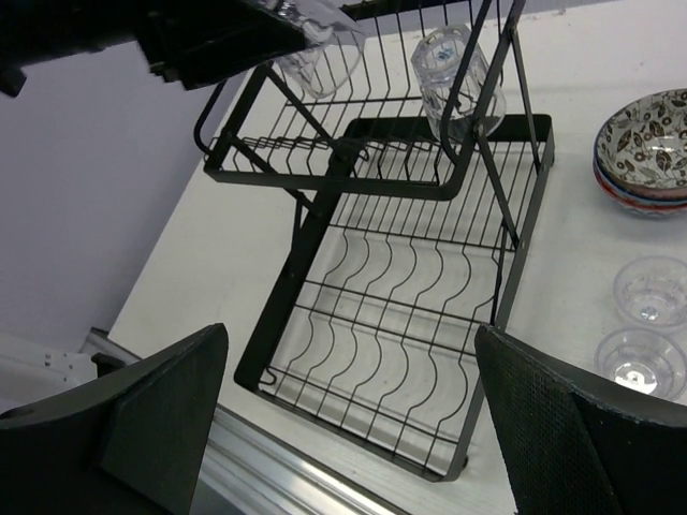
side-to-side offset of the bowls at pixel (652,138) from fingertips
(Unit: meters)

0.300m to the right

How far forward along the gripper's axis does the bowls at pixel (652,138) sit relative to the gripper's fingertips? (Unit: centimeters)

~28.1cm

